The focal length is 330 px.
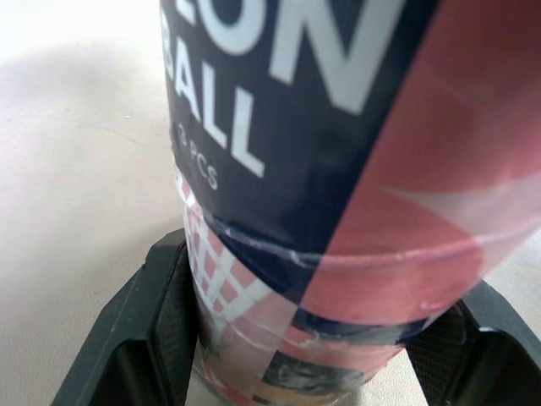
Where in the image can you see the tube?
(337, 194)

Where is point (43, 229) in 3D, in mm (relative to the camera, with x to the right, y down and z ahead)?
(-72, 9, 105)

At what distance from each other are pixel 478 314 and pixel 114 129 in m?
0.140

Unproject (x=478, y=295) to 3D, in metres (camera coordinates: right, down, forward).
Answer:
(0.041, 0.018, 0.065)

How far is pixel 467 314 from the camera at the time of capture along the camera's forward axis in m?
0.061

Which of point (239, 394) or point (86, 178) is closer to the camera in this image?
point (239, 394)

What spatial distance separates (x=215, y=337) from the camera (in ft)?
0.223

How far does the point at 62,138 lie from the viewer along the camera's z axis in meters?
0.132

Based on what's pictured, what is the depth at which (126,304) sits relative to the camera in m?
0.063

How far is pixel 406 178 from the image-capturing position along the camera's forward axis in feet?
0.134

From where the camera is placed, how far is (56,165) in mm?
123

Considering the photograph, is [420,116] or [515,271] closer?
[420,116]

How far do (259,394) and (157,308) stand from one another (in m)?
0.030

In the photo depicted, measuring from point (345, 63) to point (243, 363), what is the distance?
0.058m

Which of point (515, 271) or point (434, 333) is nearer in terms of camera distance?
point (434, 333)

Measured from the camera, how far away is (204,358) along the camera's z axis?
7.9 cm

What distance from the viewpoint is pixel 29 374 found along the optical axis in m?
0.079
